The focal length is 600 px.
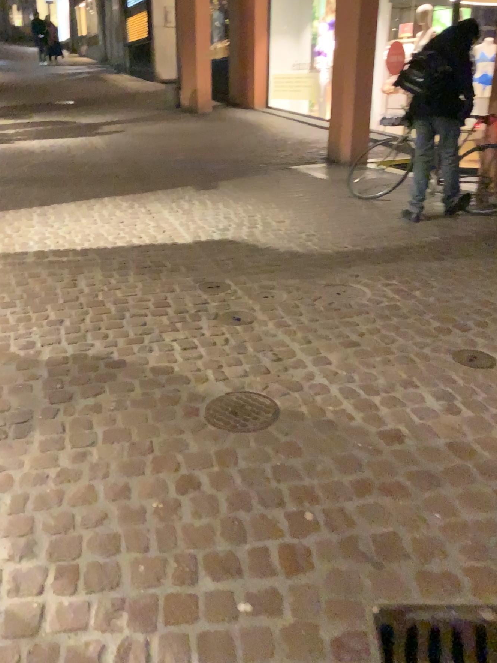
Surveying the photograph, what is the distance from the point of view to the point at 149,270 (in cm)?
375

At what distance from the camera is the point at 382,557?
66.6 inches

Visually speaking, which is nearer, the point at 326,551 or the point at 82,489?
the point at 326,551

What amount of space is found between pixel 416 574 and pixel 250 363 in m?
1.24

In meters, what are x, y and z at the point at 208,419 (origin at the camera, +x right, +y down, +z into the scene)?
(-0.15, 0.33, 2.27)

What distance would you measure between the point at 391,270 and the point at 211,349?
62.9 inches

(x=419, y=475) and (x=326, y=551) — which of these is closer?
(x=326, y=551)

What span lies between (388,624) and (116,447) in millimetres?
1039

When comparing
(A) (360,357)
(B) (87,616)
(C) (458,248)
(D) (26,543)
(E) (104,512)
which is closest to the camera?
(B) (87,616)

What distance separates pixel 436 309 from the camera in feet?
10.6

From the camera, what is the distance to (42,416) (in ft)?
7.31

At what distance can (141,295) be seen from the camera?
11.0 ft

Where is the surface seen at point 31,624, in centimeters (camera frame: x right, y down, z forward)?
(-52, 70, 146)

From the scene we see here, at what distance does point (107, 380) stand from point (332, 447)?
0.97 metres

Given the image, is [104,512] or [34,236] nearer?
[104,512]

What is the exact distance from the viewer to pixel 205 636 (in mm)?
1462

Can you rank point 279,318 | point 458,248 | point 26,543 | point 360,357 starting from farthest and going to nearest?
point 458,248 > point 279,318 > point 360,357 > point 26,543

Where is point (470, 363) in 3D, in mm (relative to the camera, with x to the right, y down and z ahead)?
(999, 143, 2695)

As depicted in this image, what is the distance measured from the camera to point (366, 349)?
9.24ft

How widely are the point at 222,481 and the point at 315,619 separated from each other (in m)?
0.55

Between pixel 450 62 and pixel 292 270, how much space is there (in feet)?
7.14

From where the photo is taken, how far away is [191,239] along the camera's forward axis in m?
4.35

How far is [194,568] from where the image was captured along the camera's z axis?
163 cm
